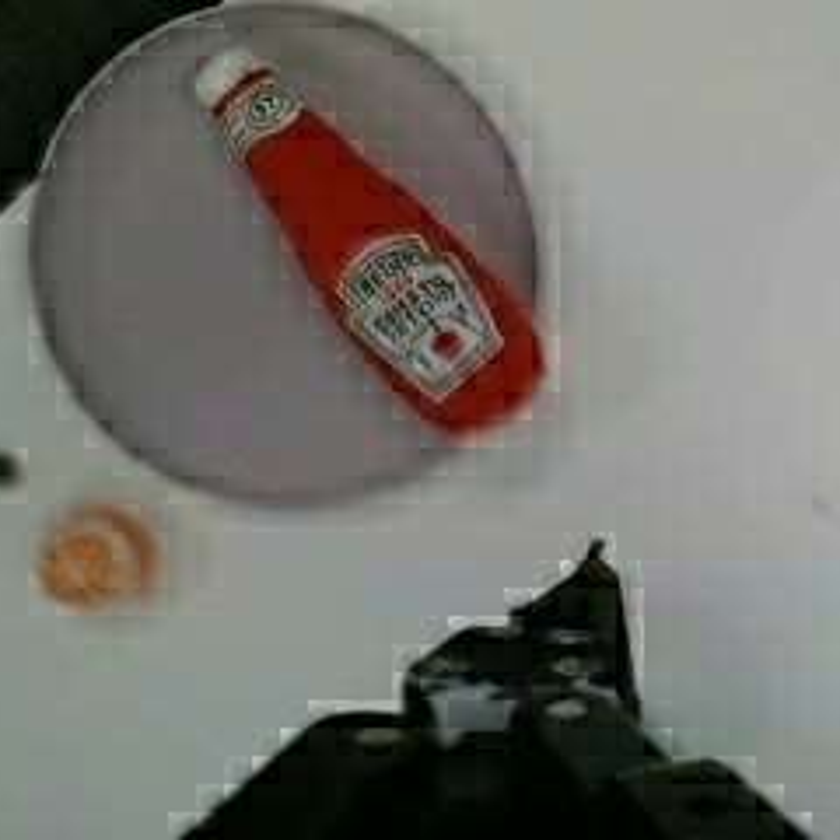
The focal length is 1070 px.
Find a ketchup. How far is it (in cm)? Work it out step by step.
Position in the image: (376, 264)
Edges: (201, 75), (515, 409)
Apparent span = sqrt((515 - 201)^2 + (409 - 75)^2) = 458 px
Physical span: about 21.8 cm
Distance from the camera = focal length * physical span / apparent span = 1070 * 21.8 / 458 = 50.9 cm
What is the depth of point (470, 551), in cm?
54.9
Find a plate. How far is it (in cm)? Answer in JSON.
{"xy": [155, 351], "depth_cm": 52.9}
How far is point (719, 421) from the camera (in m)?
0.553
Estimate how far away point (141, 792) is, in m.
0.535
